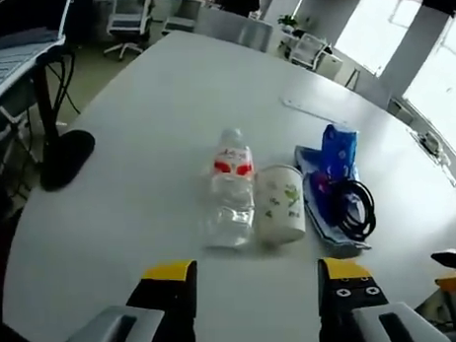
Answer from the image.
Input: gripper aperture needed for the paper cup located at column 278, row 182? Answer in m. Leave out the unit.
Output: 0.054
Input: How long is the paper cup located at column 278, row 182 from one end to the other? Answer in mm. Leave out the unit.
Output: 95
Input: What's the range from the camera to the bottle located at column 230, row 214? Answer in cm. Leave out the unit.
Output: 24.7
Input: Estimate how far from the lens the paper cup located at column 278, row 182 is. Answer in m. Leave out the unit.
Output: 0.240
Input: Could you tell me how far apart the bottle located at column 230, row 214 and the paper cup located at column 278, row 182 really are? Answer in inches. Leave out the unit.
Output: 2.7
